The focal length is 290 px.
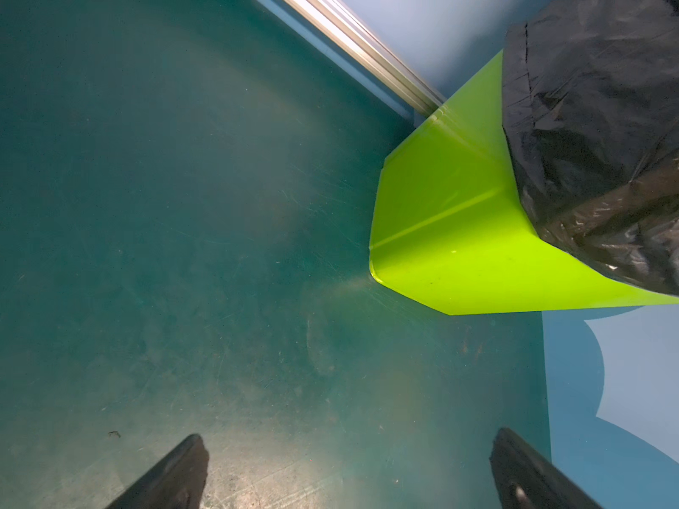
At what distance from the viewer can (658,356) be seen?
22.18 inches

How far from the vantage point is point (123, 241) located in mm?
281

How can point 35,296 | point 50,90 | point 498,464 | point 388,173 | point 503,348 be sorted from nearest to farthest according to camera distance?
1. point 498,464
2. point 35,296
3. point 50,90
4. point 388,173
5. point 503,348

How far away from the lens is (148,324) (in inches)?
10.85

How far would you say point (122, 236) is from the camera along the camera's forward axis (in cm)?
28.2

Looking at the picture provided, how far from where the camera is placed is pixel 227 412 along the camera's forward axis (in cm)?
29.4

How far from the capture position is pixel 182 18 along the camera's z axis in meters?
0.366

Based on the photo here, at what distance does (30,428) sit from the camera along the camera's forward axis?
22.0 centimetres

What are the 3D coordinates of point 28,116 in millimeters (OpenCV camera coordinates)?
(-271, -112, 267)

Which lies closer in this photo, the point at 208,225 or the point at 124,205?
the point at 124,205

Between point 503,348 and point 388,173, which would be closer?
point 388,173

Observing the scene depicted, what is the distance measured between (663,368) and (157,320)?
0.907 m

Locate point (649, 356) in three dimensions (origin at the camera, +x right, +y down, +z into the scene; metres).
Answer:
(0.663, 0.203, 0.573)

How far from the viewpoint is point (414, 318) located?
1.553 ft

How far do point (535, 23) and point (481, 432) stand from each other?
0.574m

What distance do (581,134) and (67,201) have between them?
1.394 feet

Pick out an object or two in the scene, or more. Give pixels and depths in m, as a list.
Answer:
- bin (453,221): 0.310 m

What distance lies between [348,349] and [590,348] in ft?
2.147
